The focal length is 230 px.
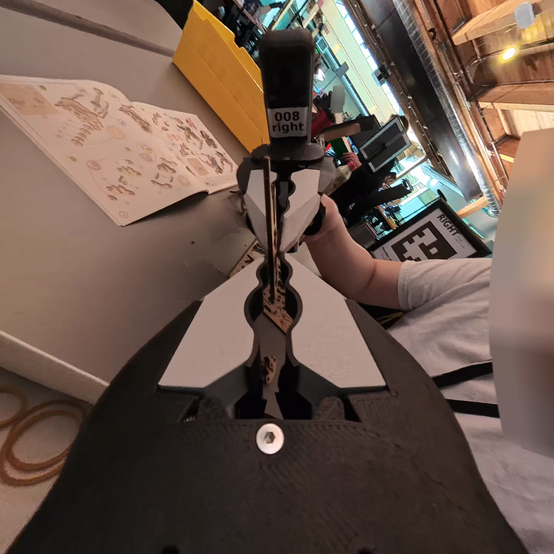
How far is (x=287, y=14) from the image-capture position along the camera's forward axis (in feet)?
14.906

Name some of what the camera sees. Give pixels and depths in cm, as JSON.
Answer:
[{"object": "open instruction booklet", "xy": [120, 144], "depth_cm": 22.7}, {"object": "grey table", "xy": [90, 269], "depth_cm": 16.2}]

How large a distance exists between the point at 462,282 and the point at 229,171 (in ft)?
1.454

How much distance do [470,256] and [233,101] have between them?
0.791 meters

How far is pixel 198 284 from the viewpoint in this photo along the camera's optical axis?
227mm

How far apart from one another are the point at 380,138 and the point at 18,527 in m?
2.190

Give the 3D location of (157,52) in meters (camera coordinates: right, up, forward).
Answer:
(-0.227, 0.427, 0.442)

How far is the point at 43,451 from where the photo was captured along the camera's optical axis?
4.21 inches

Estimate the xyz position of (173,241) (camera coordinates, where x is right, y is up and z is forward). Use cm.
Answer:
(-10.3, 3.5, 23.1)

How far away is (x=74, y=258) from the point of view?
0.158 metres

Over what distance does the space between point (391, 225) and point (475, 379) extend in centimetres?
451.6

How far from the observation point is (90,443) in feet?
0.175

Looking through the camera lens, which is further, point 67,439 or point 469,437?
point 469,437

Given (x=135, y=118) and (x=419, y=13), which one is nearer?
(x=135, y=118)

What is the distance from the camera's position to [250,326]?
0.278ft

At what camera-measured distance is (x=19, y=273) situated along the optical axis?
0.436ft

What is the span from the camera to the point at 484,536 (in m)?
0.040

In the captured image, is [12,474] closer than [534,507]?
Yes
